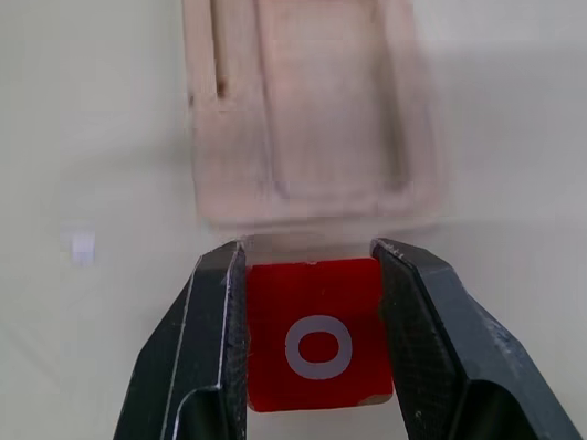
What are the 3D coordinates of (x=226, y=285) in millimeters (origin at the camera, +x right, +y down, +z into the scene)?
(-12, 12, 76)

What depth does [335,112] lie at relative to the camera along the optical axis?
4.70 inches

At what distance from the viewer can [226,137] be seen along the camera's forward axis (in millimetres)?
112

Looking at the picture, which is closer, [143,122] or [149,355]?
[149,355]

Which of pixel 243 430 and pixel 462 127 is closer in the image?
pixel 243 430

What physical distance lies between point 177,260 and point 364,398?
54mm

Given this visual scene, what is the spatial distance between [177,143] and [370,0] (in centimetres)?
6.9

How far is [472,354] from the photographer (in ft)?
0.204

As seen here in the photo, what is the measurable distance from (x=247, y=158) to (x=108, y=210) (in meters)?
0.038

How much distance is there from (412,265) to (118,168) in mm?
76

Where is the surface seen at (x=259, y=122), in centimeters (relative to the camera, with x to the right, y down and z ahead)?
(-0.9, -2.6, 11.5)

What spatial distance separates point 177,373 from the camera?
6.0cm

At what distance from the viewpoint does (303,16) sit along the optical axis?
0.125 metres

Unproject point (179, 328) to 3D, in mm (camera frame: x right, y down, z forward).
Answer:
(-18, 17, 66)

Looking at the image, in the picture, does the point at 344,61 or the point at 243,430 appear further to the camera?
the point at 344,61

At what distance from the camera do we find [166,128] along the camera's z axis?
113 mm

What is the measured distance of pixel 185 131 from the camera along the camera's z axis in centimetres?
11.3

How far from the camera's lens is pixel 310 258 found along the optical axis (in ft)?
0.366

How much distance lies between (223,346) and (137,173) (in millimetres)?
63

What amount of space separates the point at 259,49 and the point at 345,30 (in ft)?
0.083

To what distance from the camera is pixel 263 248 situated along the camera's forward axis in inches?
4.35
